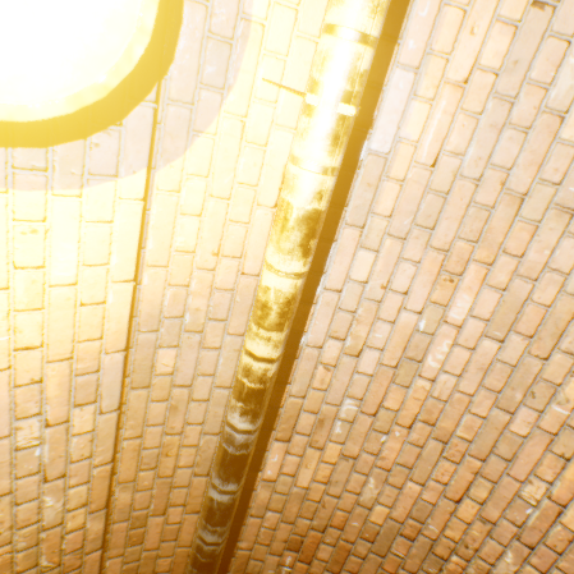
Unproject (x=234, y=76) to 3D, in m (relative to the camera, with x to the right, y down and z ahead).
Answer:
(-0.17, -0.72, 1.33)

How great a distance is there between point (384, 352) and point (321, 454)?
73 cm

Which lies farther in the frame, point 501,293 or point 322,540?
point 322,540

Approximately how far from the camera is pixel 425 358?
1.92 m

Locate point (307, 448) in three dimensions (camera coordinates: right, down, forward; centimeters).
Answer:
(12, 85, 228)

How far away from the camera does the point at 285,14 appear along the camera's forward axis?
126cm

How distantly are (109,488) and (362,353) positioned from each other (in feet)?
4.36

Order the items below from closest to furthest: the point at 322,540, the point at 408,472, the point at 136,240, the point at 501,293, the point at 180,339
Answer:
the point at 136,240 < the point at 501,293 < the point at 180,339 < the point at 408,472 < the point at 322,540

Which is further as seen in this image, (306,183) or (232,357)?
(232,357)

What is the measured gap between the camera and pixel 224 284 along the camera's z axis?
68.9 inches

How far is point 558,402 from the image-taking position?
5.80 feet

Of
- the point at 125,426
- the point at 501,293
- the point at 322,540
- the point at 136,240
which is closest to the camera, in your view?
the point at 136,240

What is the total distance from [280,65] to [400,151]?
0.55 meters

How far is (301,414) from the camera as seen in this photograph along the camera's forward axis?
217 cm

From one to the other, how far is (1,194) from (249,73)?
2.72 feet

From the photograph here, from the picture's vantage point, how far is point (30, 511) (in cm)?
186

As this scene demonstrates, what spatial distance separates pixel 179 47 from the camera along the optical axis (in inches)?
49.0

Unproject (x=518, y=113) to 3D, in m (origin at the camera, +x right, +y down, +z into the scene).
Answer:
(0.85, -0.64, 1.39)

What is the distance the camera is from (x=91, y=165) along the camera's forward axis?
1.22m

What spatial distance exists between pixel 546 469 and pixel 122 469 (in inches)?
79.4

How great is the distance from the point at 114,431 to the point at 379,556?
1731 millimetres

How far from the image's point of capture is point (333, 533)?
8.38 feet

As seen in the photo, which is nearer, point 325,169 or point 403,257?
point 325,169
